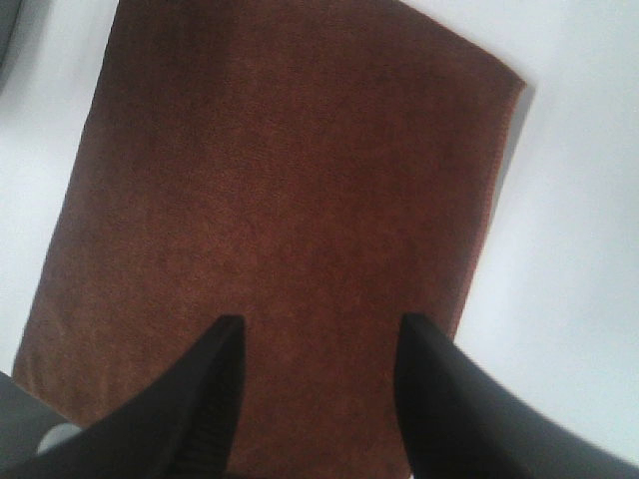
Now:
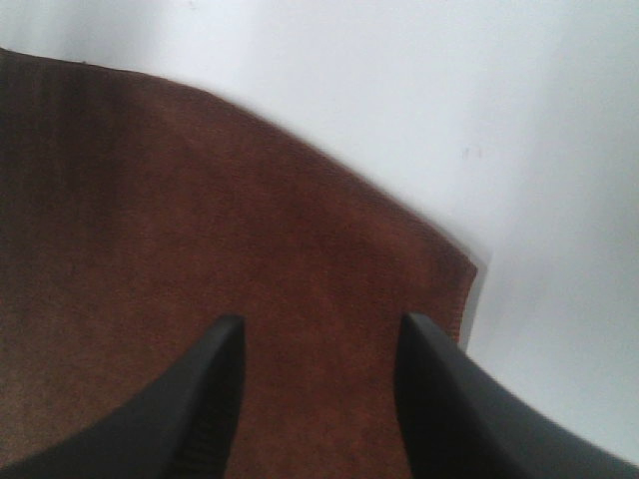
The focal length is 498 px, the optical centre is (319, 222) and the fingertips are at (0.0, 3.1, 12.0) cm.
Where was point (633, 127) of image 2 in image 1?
out of view
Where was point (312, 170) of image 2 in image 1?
[392, 13]
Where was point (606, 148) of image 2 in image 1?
out of view
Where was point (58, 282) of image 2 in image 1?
[179, 116]
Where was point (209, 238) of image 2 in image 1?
[303, 77]
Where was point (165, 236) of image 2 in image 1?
[267, 76]
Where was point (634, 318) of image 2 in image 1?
out of view
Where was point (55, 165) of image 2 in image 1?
[179, 21]
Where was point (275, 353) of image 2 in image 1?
[353, 166]
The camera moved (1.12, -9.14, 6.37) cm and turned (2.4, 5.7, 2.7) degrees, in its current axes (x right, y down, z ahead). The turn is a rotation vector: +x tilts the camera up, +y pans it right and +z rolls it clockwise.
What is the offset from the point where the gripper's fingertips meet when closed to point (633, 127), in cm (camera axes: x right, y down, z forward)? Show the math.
In image 1: out of view, so can't triangulate
Depth by eye ≈ 22.3 cm
Right of the camera ≈ 13.9 cm
Down from the camera ≈ -4.2 cm
From the fingertips = (right, down, depth) − fingertips = (13.9, -4.2, 22.3) − (0.0, 3.1, 12.0) = (13.9, -7.3, 10.3) cm
Between the fingers? no
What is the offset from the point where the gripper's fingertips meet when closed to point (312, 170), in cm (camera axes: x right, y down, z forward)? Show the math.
In image 1: (392, 13)
Lens distortion: small
Without the rotation = (392, 13) rotated by (-2.4, -5.7, -2.7) degrees = (332, 37)
Shift in y = 37 − 170 = -133 px
Pixels from centre = 37 − 222 = -185 px
Depth = (focal length × move down − pixels from centre × move ahead) / shift = (498 × (-9.14) − (-185) × 6.37) / (-133) = (-4551.72 − (-1178.45)) / (-133) = -3373.27 / (-133) = 25.4 cm
Right of the camera = (x − centre x) × depth / focal length = (312 − 319) × 25.4 / 498 = -0.4 cm
Down from the camera = (y − centre y) × depth / focal length = (170 − 222) × 25.4 / 498 = -2.7 cm
From the fingertips = (right, down, depth) − fingertips = (-0.4, -2.7, 25.4) − (0.0, 3.1, 12.0) = (-0.4, -5.8, 13.4) cm
Between the fingers? no
